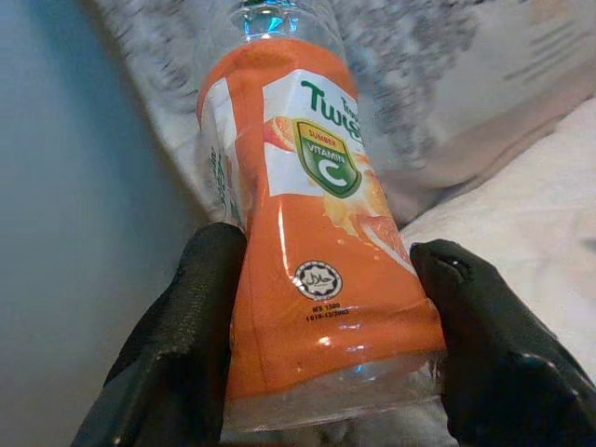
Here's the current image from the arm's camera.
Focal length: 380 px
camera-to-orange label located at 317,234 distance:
7.8 cm
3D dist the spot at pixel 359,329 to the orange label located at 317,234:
2.1 cm
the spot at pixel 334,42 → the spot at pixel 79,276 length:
43.2 cm
